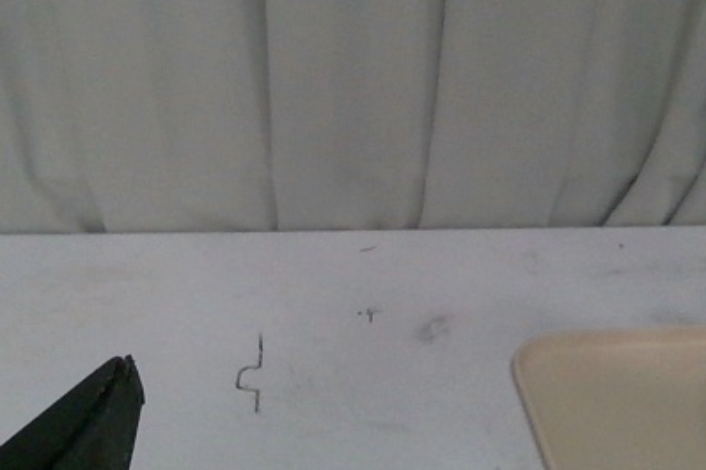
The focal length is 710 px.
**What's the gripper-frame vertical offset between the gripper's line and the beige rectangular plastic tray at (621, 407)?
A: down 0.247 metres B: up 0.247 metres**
A: down 0.247 metres

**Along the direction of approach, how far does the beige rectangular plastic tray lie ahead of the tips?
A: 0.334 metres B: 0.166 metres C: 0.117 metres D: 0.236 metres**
D: 0.236 metres

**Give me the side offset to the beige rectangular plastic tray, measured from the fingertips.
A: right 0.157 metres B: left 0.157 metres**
A: right 0.157 metres

